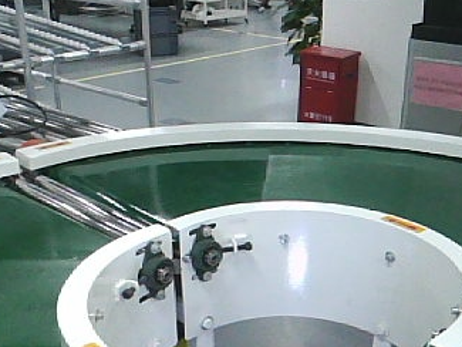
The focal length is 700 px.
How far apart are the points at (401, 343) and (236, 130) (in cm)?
75.5
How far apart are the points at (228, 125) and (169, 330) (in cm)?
70.8
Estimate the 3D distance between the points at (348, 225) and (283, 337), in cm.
118.4
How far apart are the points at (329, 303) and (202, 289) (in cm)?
24.8
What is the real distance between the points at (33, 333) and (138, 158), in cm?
82.3
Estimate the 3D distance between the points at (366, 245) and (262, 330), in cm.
114.4
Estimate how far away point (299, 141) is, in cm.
175.4
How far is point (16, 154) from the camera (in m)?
1.603
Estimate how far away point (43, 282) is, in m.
1.105
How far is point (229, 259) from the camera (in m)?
1.292
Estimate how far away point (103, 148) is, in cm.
164.7
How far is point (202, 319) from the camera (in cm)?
130.6
